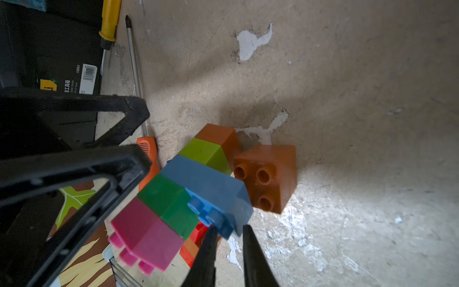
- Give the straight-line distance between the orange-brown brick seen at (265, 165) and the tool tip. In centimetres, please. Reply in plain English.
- Straight-line range from the fingertips to the orange-brown brick seen at (265, 165): 4.4 centimetres.
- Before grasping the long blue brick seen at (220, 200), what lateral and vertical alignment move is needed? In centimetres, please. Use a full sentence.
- The gripper is lined up with the long blue brick seen at (220, 200) once it moves 0.5 centimetres to the left and 2.3 centimetres up.
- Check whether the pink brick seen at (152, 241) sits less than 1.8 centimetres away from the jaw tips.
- No.
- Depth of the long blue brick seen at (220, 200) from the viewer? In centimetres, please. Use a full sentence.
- Relative to the camera, the long blue brick seen at (220, 200) sits at a depth of 8.8 centimetres.
